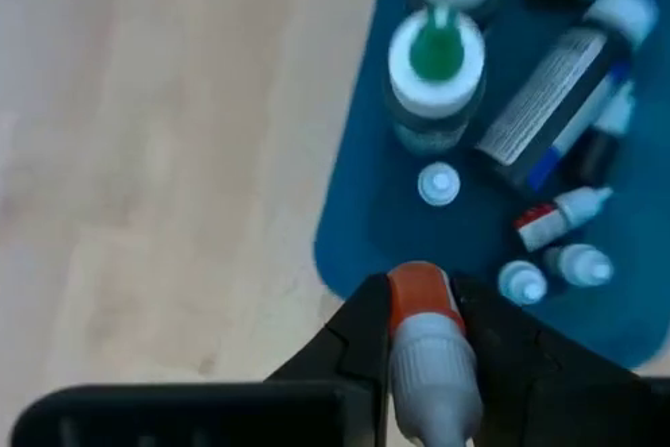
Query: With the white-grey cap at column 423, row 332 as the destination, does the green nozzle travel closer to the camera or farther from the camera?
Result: closer
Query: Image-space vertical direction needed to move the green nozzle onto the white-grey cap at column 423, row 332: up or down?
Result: down
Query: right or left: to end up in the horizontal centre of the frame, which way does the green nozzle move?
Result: left
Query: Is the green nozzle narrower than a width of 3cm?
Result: yes
